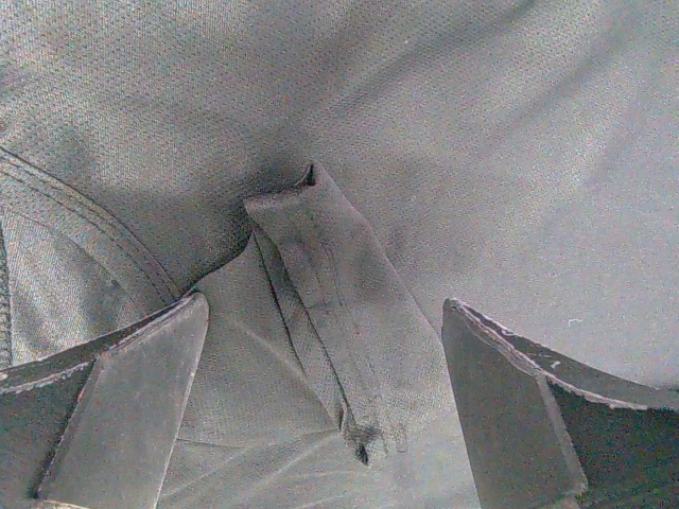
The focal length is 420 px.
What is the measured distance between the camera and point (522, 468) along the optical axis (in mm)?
83

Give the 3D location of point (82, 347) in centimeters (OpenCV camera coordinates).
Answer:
(-6.0, 2.1, 9.7)

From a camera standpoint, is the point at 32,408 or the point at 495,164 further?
the point at 495,164

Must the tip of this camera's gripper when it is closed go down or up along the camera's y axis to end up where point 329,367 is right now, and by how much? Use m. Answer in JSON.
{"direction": "down", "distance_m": 0.031}

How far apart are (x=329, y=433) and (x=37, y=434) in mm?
156

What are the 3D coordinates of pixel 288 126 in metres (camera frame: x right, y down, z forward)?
(-0.016, -0.042, 0.134)

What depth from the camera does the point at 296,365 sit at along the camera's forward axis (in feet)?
0.585

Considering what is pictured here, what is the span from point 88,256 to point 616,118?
21.3 cm

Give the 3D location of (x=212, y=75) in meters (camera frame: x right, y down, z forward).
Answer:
(-0.036, -0.053, 0.120)

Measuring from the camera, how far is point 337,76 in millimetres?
132

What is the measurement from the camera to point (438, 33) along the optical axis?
13.6 centimetres

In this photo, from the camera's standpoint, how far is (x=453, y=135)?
155mm

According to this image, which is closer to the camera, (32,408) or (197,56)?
(32,408)

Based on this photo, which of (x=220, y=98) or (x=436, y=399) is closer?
(x=220, y=98)

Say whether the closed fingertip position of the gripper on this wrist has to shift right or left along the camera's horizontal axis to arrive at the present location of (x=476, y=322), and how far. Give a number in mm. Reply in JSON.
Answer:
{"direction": "right", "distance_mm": 45}

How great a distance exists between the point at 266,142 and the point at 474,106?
78 millimetres

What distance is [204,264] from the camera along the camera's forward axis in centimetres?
14.5

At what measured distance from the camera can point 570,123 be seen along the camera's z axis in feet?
0.557

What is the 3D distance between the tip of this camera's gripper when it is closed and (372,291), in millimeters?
33

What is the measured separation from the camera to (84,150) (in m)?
0.118

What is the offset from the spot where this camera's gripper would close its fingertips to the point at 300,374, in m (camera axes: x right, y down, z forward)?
(-0.010, 0.034, 0.032)

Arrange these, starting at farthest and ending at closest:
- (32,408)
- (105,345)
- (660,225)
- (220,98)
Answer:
(660,225) > (220,98) > (105,345) > (32,408)

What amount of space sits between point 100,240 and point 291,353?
0.085 meters

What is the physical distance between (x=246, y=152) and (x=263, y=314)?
6.3cm

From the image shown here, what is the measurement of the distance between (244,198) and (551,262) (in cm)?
15.2

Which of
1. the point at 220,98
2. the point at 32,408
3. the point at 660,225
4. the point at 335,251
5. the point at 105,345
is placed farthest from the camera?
the point at 660,225

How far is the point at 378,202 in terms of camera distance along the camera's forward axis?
6.17 inches
